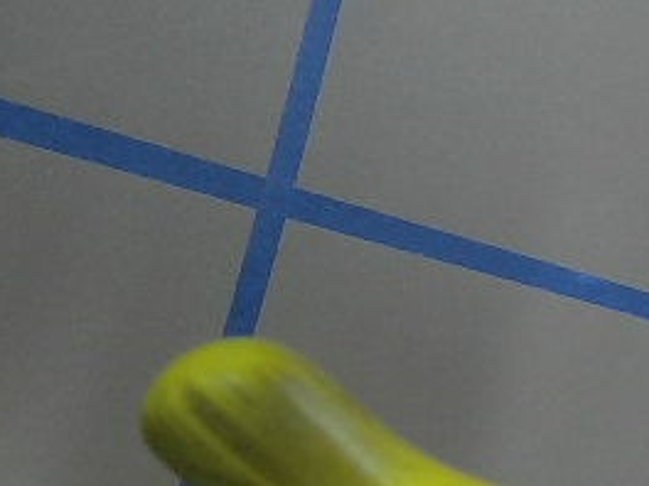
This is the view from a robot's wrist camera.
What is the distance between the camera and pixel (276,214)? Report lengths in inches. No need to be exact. It's 14 in away.
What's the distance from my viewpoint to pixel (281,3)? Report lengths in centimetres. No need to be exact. It's 36 cm away.
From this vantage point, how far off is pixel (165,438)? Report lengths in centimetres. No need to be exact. Maybe 17 cm.
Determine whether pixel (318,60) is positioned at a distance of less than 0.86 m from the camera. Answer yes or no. yes
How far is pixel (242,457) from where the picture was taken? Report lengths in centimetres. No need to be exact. Depth: 16 cm.
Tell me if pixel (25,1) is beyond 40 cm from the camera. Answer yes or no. no
